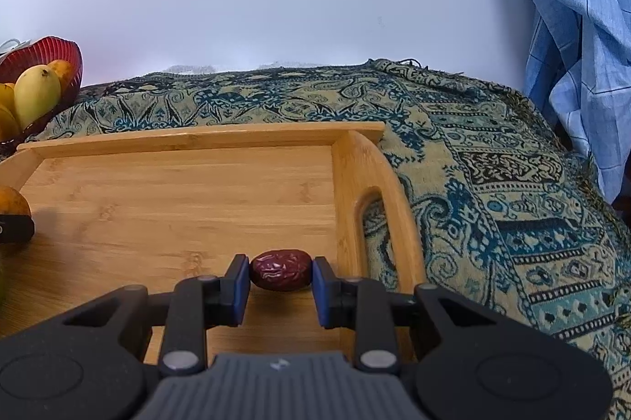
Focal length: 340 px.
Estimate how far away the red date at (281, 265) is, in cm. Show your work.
Actual span ≈ 1.8 cm
Edges: (281, 249), (281, 292)
Apparent span = 292 - 249 = 43 px
Depth = focal length · actual span / apparent span = 340 · 1.8 / 43 = 14.2 cm
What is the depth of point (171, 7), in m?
0.52
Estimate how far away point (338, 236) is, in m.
0.20
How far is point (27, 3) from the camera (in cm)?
50.2
